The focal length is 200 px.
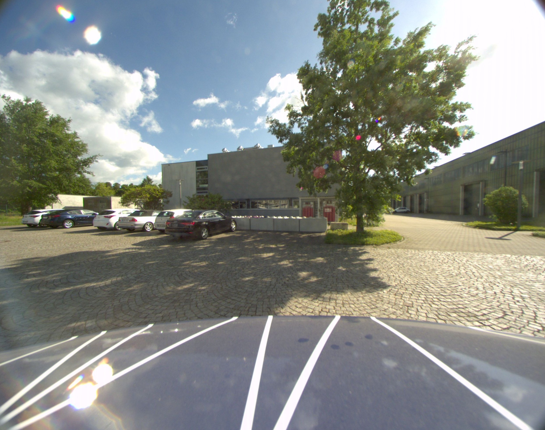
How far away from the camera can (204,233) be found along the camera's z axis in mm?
9553

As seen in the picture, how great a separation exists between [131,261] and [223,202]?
596 inches

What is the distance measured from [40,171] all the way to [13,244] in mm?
16846

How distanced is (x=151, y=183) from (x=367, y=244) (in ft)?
254

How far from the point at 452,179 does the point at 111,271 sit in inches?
1999

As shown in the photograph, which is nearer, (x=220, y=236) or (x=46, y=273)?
(x=46, y=273)

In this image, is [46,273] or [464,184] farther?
[464,184]

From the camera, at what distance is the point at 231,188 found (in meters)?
25.8

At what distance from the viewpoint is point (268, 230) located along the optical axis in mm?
12458

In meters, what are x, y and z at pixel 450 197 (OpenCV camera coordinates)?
(33.88, -3.29, 38.36)

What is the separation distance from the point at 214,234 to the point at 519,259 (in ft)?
37.8

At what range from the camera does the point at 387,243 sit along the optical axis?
27.2ft

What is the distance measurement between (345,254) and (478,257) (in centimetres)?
396

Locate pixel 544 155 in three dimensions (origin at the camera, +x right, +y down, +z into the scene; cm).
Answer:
(2823, -613, 2101)

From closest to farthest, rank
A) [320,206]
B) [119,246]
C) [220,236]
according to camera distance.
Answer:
[119,246]
[220,236]
[320,206]

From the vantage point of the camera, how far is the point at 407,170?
23.9 ft

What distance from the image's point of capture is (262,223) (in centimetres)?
1249

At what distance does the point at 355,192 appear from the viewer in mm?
9757

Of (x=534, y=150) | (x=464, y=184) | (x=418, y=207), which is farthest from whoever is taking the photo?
(x=418, y=207)

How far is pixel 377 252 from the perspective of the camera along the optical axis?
23.8 ft

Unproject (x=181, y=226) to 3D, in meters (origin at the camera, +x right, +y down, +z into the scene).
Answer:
(-4.09, 0.52, 8.85)

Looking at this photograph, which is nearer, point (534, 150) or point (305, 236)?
point (305, 236)

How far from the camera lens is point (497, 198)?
49.4 feet
